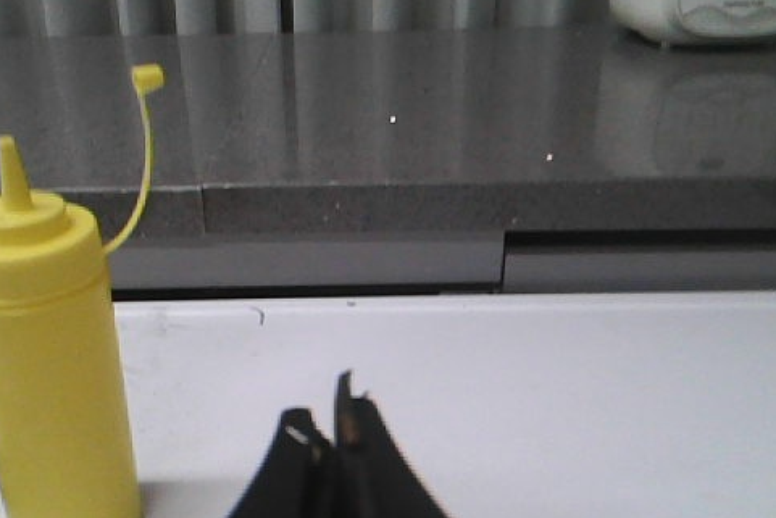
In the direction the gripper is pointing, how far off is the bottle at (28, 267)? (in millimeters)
around 196 millimeters
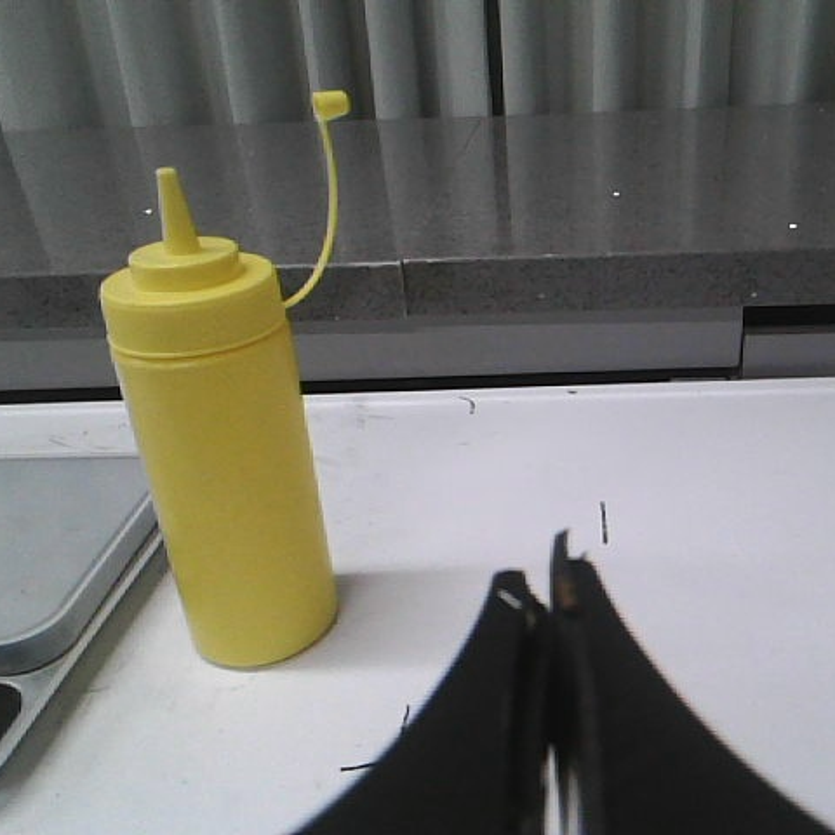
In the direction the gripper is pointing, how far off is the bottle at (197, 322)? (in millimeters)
around 189 millimeters
